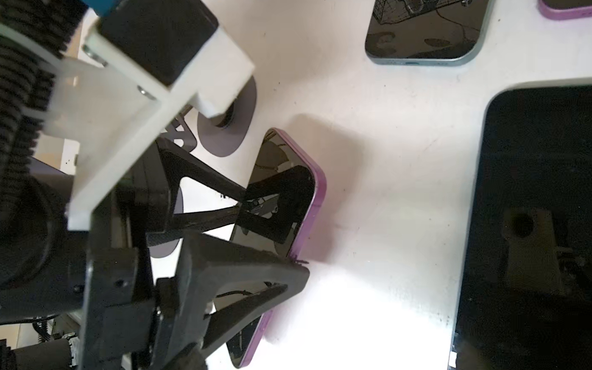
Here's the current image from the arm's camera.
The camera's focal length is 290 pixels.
Operator: Which is nearest the camera out of the point at (129, 5) and the point at (484, 308)? Answer in a sentence.
Robot: Of the point at (484, 308) and the point at (129, 5), the one nearer the lens is the point at (129, 5).
Operator: Which is nearest the camera out of the point at (581, 327) and the point at (543, 60)? Answer in a sentence.
Robot: Of the point at (543, 60) and the point at (581, 327), the one nearer the lens is the point at (581, 327).
Operator: Which is nearest the camera out of the point at (18, 216) and the point at (270, 301)? Answer in a sentence.
Robot: Of the point at (270, 301) and the point at (18, 216), the one nearer the lens is the point at (18, 216).
Operator: Distance, the point at (543, 60) to the point at (18, 216)? Answer in a sentence.
Robot: Measured point to point, the point at (543, 60) and the point at (18, 216) are 9.0 inches apart.
Operator: I need the actual distance from the point at (453, 117) to the point at (484, 308), not the on-screen one. Answer in a sentence.
Robot: The actual distance between the point at (453, 117) and the point at (484, 308) is close to 3.8 inches.
Operator: The point at (581, 327) to the point at (270, 301), how far? Answer in a sentence.
Robot: The direct distance between the point at (581, 327) and the point at (270, 301) works out to 5.6 inches.
Operator: Depth to the point at (453, 117), please. Answer in a sentence.
Robot: Seen from the camera, the point at (453, 117) lies at a depth of 6.0 inches.
